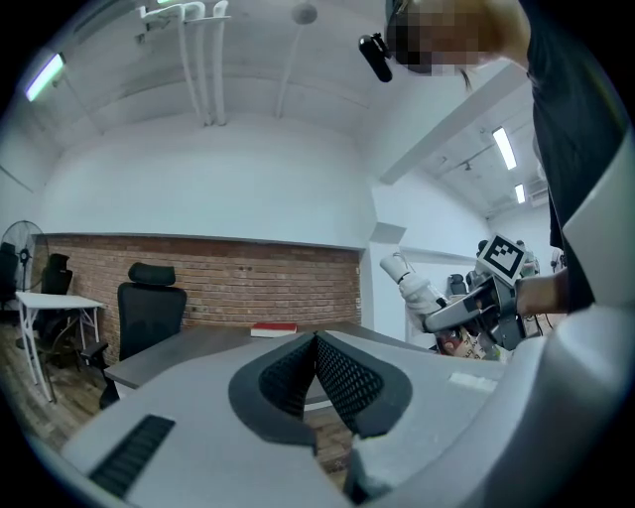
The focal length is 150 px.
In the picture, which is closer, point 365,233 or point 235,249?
point 235,249

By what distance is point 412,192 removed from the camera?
200.6 centimetres

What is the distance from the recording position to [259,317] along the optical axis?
1172 millimetres

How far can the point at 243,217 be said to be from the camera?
3.816 feet

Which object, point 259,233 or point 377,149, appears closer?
point 259,233

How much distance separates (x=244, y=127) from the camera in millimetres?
1359

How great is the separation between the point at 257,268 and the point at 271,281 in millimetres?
166

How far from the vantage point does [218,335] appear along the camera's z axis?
29.11 inches

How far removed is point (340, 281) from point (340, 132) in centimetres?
209.4

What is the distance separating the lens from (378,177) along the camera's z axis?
1.480 metres

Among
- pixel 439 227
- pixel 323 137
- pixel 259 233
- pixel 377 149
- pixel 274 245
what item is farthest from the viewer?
pixel 439 227

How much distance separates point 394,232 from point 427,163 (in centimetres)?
203.8

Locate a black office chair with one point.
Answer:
(150,308)

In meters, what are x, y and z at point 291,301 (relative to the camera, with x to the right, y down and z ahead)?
(-0.235, 0.410, 1.288)

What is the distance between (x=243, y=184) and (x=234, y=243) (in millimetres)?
553

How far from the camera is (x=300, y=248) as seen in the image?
1415 mm

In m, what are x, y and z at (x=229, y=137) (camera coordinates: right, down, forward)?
(-0.979, -1.311, 1.274)

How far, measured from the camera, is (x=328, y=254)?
1.496 metres
